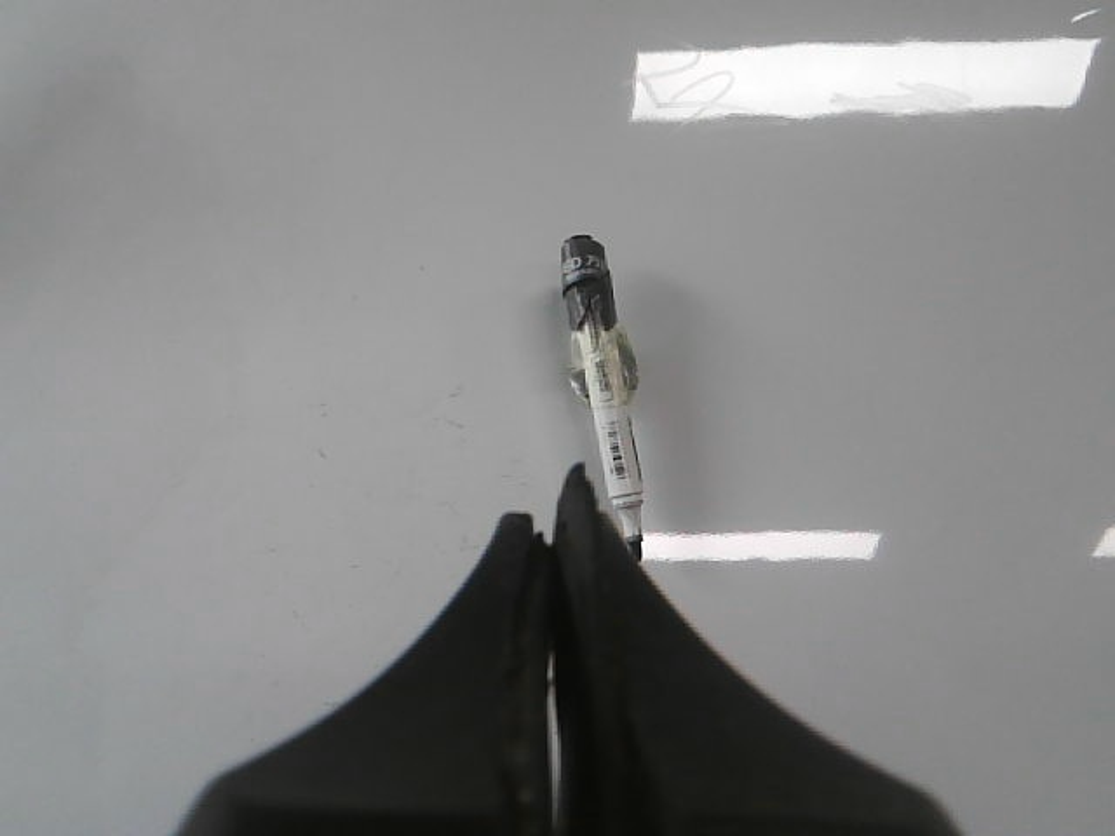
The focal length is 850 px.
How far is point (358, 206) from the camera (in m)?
0.391
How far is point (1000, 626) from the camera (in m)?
0.353
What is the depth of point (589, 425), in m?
0.370
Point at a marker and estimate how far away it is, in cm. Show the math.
Pixel: (601, 370)
Opposite edges: (592, 239), (615, 512)
Span in pixels = √((615 - 592)² + (512 - 239)²) = 274 px
Physical span ≈ 11.3 cm
Distance = focal length · physical span / span in pixels = 850 · 11.3 / 274 = 35.1 cm
